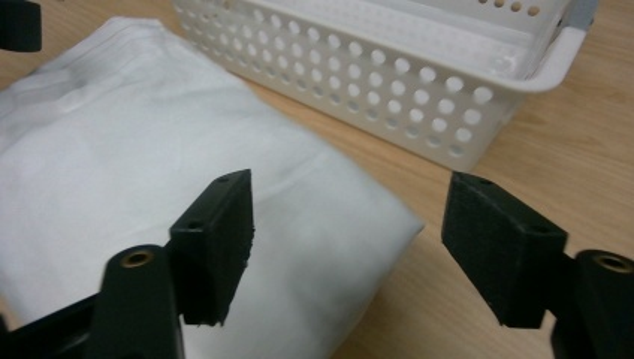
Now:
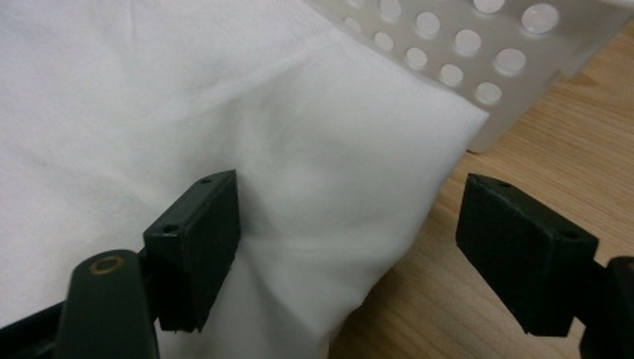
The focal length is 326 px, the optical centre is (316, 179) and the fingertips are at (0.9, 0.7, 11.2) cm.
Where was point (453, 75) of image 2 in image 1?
[441, 124]
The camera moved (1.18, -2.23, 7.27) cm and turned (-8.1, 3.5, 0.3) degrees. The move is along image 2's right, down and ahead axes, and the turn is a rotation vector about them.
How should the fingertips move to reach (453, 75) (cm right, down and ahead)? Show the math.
Same point in image 1: (441, 124)
Lens distortion: small
Corrected for the turn = (441, 124) rotated by (8.1, -3.5, -0.3) degrees = (422, 76)
Disparity in x = 422 - 453 = -31 px
Pixels from centre = 422 - 316 = 106 px
Depth = (focal length * move right - pixels from centre * move ahead) / disparity = (326 * 1.18 - 106 * 7.27) / (-31) = (384.68 - 770.62) / (-31) = -385.94 / (-31) = 12.4 cm
Right of the camera = (x - centre x) * depth / focal length = (453 - 316) * 12.4 / 326 = 5.2 cm
Down from the camera = (y - centre y) * depth / focal length = (75 - 179) * 12.4 / 326 = -4.0 cm
Offset = (right, down, depth) - fingertips = (5.2, -4.0, 12.4) - (0.9, 0.7, 11.2) = (4.3, -4.7, 1.2) cm
Would the fingertips close on that exact spot? no
